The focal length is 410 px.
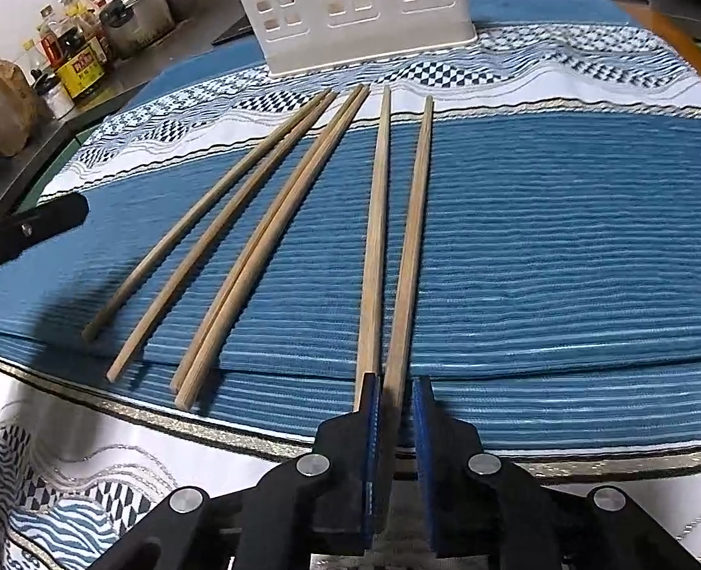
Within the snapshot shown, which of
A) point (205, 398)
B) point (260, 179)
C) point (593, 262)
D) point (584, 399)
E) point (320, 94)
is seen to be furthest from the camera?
point (320, 94)

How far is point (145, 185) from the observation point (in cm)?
29.0

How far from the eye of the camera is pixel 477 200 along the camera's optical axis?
0.179m

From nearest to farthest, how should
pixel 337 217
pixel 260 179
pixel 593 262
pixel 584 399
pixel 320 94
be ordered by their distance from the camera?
pixel 584 399
pixel 593 262
pixel 337 217
pixel 260 179
pixel 320 94

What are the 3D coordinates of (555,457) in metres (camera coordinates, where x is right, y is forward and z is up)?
(0.065, 0.111, -0.056)

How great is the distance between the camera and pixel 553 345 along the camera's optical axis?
129mm

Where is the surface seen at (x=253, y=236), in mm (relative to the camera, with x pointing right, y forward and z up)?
(-48, 198, 24)

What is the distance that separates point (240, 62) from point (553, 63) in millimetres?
353

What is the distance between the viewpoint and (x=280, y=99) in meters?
0.305

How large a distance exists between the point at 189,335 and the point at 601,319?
0.175 metres

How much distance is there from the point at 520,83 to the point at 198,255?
22.6 centimetres

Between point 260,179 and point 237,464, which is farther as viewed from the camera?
point 260,179

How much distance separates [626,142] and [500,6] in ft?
0.957

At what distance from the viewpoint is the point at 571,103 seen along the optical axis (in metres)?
0.203

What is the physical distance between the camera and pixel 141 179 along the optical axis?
11.81 inches

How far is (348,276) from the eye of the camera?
6.88 inches

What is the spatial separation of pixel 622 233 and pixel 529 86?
0.135 m

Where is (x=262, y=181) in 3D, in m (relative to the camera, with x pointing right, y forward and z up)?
(-0.053, 0.234, 0.061)

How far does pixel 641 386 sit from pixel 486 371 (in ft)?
0.188

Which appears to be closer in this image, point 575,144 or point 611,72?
point 575,144

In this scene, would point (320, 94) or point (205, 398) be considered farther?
point (320, 94)

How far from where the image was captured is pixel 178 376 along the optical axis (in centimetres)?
16.1

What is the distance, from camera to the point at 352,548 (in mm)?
63
